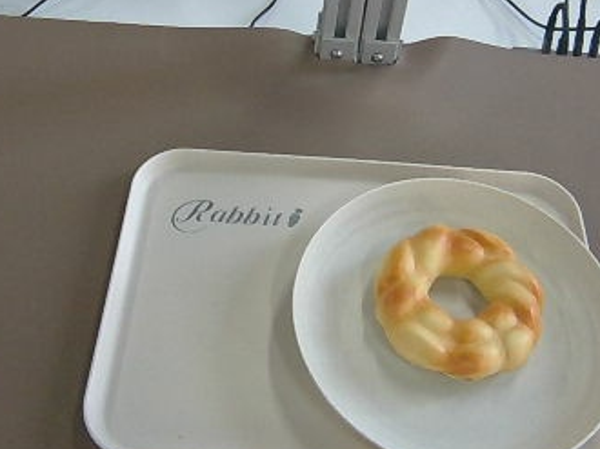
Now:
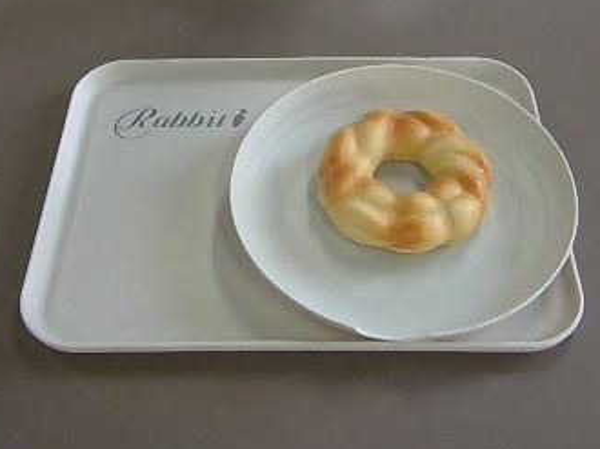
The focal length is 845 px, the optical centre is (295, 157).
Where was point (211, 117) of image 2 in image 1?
[267, 214]
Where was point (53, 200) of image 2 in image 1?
[113, 297]
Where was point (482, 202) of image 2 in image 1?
[536, 333]
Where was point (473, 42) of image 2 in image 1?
[521, 152]
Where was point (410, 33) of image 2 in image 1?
[460, 137]
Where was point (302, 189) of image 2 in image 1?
[357, 302]
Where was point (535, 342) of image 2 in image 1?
out of view
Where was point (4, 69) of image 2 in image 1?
[61, 146]
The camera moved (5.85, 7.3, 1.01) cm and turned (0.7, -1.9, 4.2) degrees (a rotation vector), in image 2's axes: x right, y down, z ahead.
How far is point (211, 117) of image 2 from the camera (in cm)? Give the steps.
Match in image 1: (267, 214)
Lens distortion: small
Without the rotation = (267, 214) rotated by (-0.7, 1.9, -4.2) degrees = (300, 225)
Parallax in y = 225 - 117 = 108 px
Pixels from centre = 225 - 157 = 68 px
Depth = (focal length · move down - pixels from centre · move ahead) / parallax = (845 · 7.3 - 68 · 1.01) / 108 = (6168.5 - 68.68) / 108 = 6099.82 / 108 = 56.5 cm
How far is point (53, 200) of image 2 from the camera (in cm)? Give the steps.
Match in image 1: (113, 297)
Lens distortion: small
Without the rotation = (113, 297) rotated by (-0.7, 1.9, -4.2) degrees = (153, 319)
Parallax in y = 319 - 200 = 119 px
Pixels from centre = 319 - 157 = 162 px
Depth = (focal length · move down - pixels from centre · move ahead) / parallax = (845 · 7.3 - 162 · 1.01) / 119 = (6168.5 - 163.62) / 119 = 6004.88 / 119 = 50.5 cm
